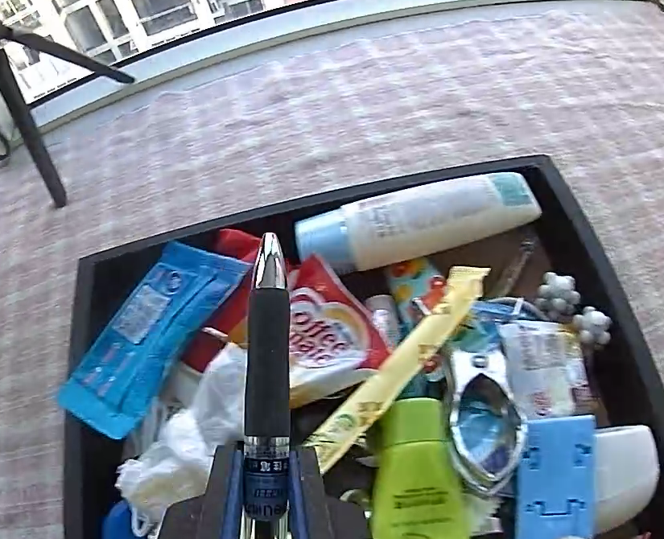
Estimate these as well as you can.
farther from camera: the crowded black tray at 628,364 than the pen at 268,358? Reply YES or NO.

YES

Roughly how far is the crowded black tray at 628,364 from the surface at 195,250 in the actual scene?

About 24.3 centimeters

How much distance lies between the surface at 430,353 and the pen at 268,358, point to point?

About 10.7 centimeters

